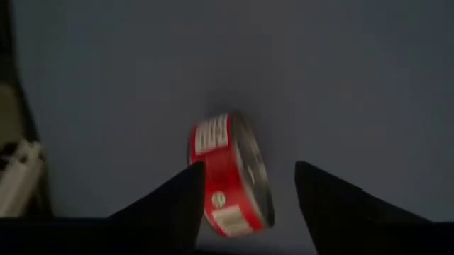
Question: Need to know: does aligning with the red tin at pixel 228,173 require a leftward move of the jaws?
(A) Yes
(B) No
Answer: A

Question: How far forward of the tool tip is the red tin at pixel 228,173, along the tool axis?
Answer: 1.2 cm

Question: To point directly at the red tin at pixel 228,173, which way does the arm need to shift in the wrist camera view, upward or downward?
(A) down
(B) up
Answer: A

